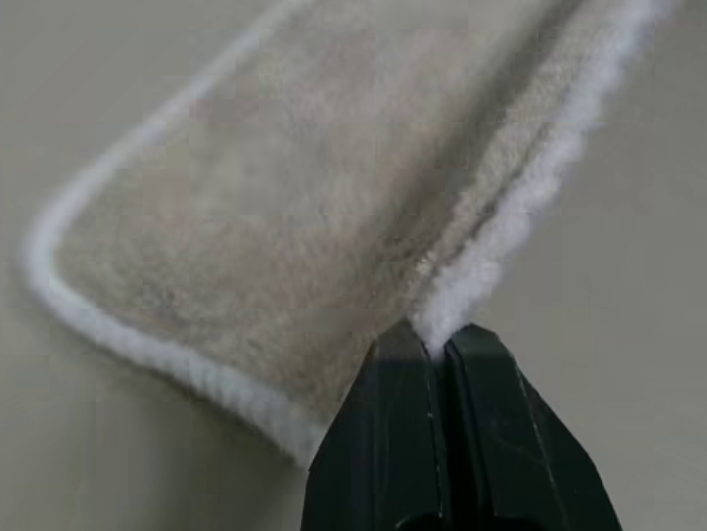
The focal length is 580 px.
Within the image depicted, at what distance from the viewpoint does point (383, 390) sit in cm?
7.2

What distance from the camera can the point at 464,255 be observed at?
9.3 cm

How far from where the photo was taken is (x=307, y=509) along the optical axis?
6.0cm

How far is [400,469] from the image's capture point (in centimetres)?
6.1

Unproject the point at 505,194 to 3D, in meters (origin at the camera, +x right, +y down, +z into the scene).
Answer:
(0.026, -0.012, 0.099)

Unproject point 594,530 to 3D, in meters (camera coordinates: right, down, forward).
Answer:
(0.025, 0.027, 0.057)

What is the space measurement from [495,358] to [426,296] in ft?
0.056

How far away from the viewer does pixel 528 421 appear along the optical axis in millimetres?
67

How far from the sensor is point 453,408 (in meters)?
0.074

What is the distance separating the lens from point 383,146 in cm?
16.4

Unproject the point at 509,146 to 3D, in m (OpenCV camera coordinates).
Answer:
(0.030, -0.023, 0.108)

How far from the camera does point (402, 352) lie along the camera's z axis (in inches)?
3.09

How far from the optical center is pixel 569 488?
2.37 inches
